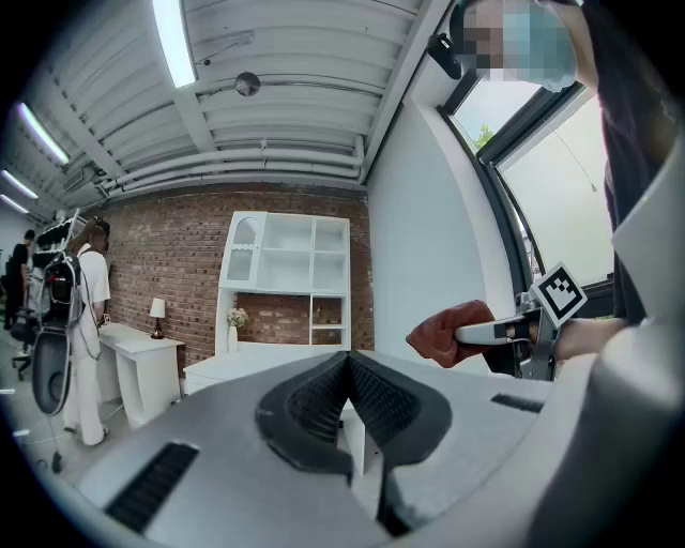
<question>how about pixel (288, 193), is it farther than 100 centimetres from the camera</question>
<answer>yes</answer>
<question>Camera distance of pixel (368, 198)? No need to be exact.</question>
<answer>188 centimetres</answer>
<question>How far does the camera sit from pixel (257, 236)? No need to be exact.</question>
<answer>119 centimetres</answer>
